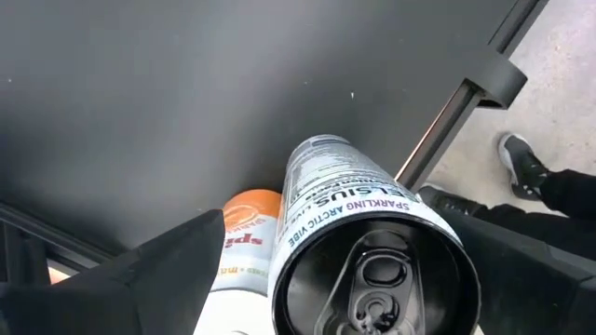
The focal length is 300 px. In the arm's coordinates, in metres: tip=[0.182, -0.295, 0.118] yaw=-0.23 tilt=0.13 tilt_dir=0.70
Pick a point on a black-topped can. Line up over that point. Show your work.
Black-topped can: at (373, 265)
Where the gripper would land: (328, 223)
Gap right in the image ≈ 0.006 m
Gap up in the image ≈ 0.004 m
Image right, in the arm's axes = (cos(yaw), sin(yaw)) = (cos(-0.23), sin(-0.23)) = (0.974, -0.228)
Image up, in the arm's axes = (-sin(yaw), cos(yaw)) = (0.228, 0.974)
Move = gap right × image right + gap up × image up = 0.006 × (0.974, -0.228) + 0.004 × (0.228, 0.974) = (0.007, 0.003) m
New position = tip + move = (0.182, -0.295) + (0.007, 0.003) = (0.189, -0.292) m
Distance to move = √(0.007² + 0.003²) = 0.008 m
Already lined up (within 0.02 m)? 0.008 < 0.02, so yes
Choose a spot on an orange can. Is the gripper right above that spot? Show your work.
Orange can: at (248, 236)
Where the gripper would land: (328, 223)
Gap right in the image ≈ -0.032 m
Gap up in the image ≈ -0.020 m
Image right, in the arm's axes = (cos(yaw), sin(yaw)) = (cos(-0.23), sin(-0.23)) = (0.974, -0.228)
Image up, in the arm's axes = (-sin(yaw), cos(yaw)) = (0.228, 0.974)
Move = gap right × image right + gap up × image up = -0.032 × (0.974, -0.228) + (-0.020) × (0.228, 0.974) = (-0.036, -0.012) m
New position = tip + move = (0.182, -0.295) + (-0.036, -0.012) = (0.146, -0.307) m
Distance to move = √((-0.036)² + (-0.012)²) = 0.038 m
Lined up (within 0.02 m)? 0.038 ≥ 0.02, so no
